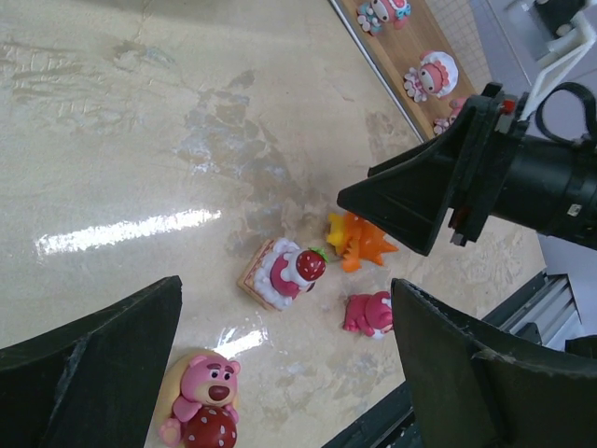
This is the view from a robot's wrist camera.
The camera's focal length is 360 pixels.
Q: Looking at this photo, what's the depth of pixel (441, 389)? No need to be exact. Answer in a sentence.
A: That's 9 cm.
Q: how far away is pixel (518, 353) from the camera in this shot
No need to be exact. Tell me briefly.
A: Roughly 7 cm.
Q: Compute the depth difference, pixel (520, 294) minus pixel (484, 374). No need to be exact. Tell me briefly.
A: 51 cm more distance.
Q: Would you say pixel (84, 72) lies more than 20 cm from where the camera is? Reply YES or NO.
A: YES
